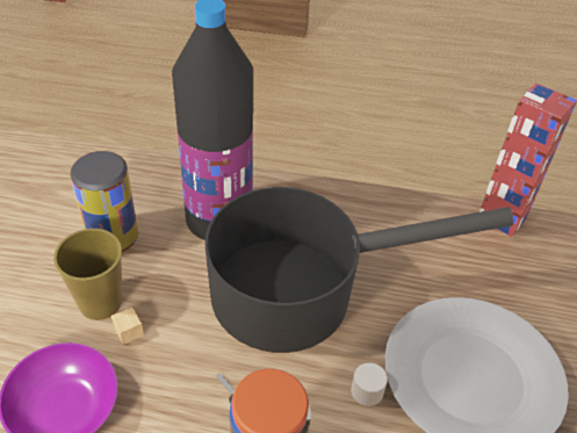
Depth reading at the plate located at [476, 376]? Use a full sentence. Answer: In camera coordinates, the plate located at [476, 376] has a depth of 0.775m.
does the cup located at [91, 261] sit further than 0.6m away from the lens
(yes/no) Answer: Yes
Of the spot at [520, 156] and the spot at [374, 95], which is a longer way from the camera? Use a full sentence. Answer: Ranking the spot at [520, 156] and the spot at [374, 95] by depth, the farther comes out as the spot at [374, 95].
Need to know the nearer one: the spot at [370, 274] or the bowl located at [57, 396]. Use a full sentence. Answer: For the spot at [370, 274] versus the bowl located at [57, 396], closer to the camera is the bowl located at [57, 396].
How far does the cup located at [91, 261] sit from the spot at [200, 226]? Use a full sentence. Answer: The real-world distance between the spot at [200, 226] and the cup located at [91, 261] is approximately 0.144m.
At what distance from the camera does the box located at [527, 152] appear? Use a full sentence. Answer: Measured from the camera, the box located at [527, 152] is 0.828m away.
